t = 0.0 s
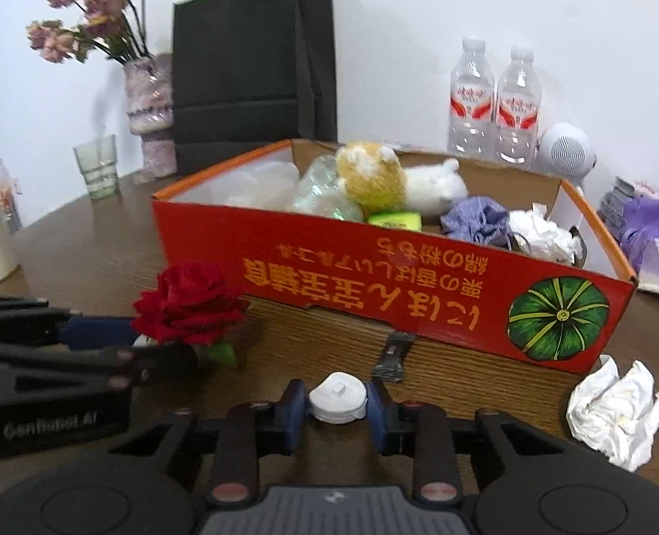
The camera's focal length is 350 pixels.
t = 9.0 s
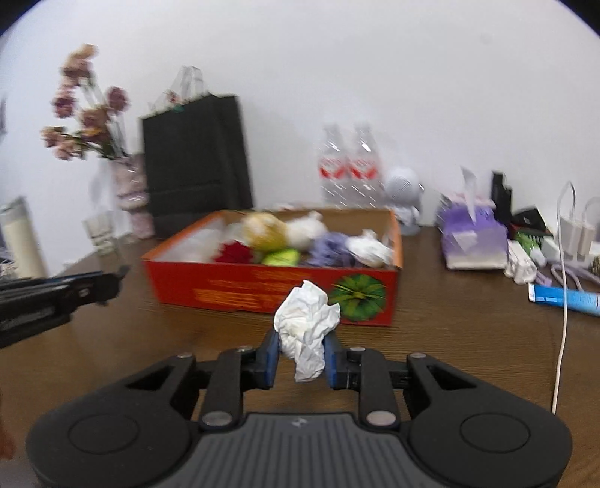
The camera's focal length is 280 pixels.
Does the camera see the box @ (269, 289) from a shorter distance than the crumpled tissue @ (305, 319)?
No.
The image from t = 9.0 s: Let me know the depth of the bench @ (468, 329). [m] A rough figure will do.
Depth: 0.26 m.
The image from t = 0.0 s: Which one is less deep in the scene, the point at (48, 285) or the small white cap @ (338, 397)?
Closer: the small white cap @ (338, 397)
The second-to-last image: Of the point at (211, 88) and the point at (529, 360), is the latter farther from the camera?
No.
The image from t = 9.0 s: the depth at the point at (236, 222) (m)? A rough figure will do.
The depth is 0.53 m.
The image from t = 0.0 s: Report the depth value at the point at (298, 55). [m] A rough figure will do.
That's 0.40 m.
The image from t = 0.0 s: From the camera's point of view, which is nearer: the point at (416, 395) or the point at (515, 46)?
The point at (416, 395) is nearer the lens.
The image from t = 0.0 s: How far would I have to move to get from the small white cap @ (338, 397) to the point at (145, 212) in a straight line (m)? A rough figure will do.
About 0.42 m, straight-line.
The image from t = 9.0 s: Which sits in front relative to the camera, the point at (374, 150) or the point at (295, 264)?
The point at (295, 264) is in front.
